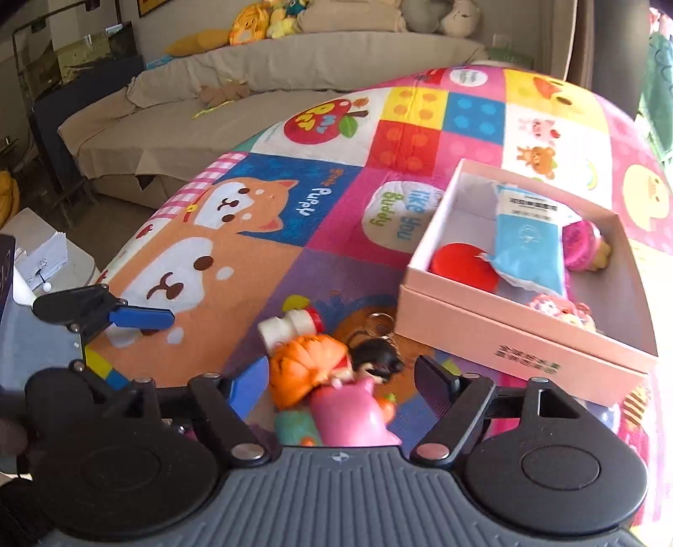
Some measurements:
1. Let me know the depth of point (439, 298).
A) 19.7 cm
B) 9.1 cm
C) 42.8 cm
A
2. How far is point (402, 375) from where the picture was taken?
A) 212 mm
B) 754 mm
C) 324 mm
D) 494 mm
A
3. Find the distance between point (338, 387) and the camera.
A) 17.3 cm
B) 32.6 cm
A
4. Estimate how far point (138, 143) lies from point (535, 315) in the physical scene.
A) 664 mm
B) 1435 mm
B
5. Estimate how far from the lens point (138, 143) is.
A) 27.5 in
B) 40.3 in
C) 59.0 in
B
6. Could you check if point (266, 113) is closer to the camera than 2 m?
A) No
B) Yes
B
